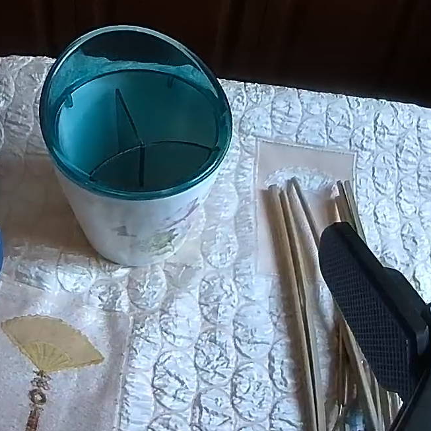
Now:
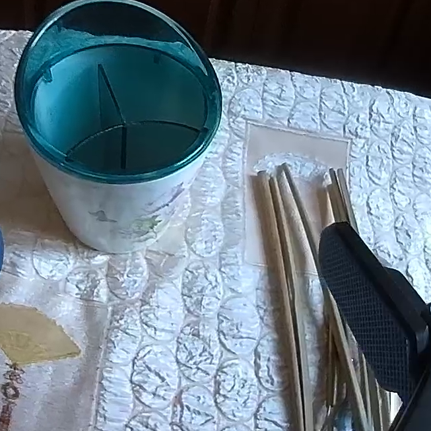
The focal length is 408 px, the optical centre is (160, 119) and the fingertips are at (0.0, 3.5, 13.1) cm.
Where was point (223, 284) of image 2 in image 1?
[237, 293]
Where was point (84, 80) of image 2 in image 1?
[103, 105]
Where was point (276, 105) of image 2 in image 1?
[285, 122]
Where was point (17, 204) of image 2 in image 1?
[41, 222]
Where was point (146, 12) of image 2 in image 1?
[159, 39]
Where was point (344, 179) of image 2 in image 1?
[351, 190]
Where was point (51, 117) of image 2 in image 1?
[74, 139]
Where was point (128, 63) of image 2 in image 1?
[143, 87]
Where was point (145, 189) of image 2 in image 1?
[162, 205]
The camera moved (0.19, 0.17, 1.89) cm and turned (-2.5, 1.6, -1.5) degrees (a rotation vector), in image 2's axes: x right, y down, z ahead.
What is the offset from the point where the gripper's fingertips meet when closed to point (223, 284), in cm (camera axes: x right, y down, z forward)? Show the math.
Same point in image 1: (237, 293)
Lens distortion: too large to triangulate
Estimated depth ~ 27.3 cm
Right of the camera ~ 4.6 cm
Down from the camera ~ 11.8 cm
Offset = (right, down, depth) - fingertips = (4.6, 11.8, 27.3) - (0.0, 3.5, 13.1) = (4.6, 8.3, 14.2) cm
If I closed now, would that point be between the fingertips? no
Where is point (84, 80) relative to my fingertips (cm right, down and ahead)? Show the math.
Same point in image 1: (103, 105)
Lens distortion: small
Without the rotation = (103, 105) rotated by (2.5, -1.6, 1.5) degrees = (92, 85)
Parallax in x = 92 - 84 = 8 px, too small to triangulate
Estimated depth ~ 27.4 cm
Right of the camera = (x - centre x) * depth / focal length = (84 - 160) * 27.4 / 408 = -5.1 cm
Down from the camera = (y - centre y) * depth / focal length = (80 - 119) * 27.4 / 408 = -2.6 cm
Offset = (right, down, depth) - fingertips = (-5.1, -2.6, 27.4) - (0.0, 3.5, 13.1) = (-5.1, -6.1, 14.3) cm
If I closed now, would that point be between the fingertips? no
